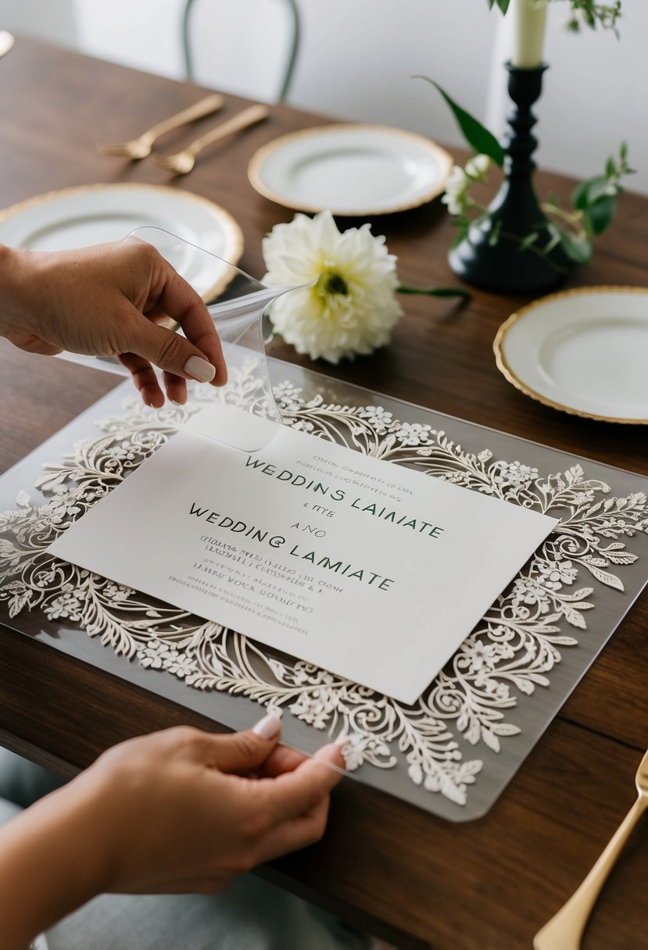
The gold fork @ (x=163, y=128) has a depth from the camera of 1196 mm.
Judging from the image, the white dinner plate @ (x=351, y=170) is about 159 mm long.
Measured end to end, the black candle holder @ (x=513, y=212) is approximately 153 mm.
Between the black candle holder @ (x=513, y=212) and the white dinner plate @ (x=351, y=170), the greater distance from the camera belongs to the white dinner plate.
